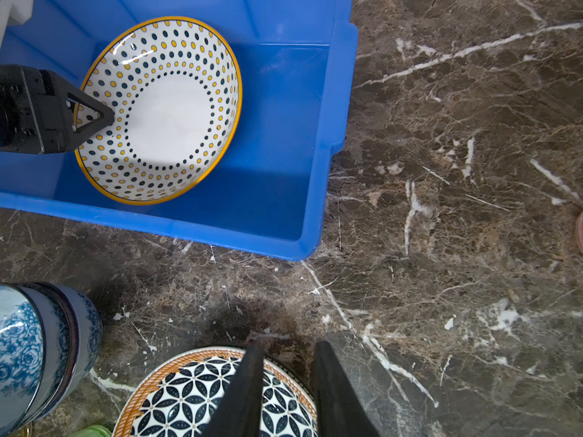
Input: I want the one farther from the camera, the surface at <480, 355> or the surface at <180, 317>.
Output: The surface at <180, 317>.
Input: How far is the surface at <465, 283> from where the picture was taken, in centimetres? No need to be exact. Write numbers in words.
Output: Twenty-three centimetres.
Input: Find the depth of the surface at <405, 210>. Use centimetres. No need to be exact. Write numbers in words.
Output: Twenty-five centimetres.
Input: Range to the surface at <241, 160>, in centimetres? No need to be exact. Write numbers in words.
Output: Twenty-eight centimetres.
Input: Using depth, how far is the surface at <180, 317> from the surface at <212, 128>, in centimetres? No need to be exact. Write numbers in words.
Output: Twenty centimetres.
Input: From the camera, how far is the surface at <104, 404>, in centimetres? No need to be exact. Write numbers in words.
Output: Twenty-seven centimetres.
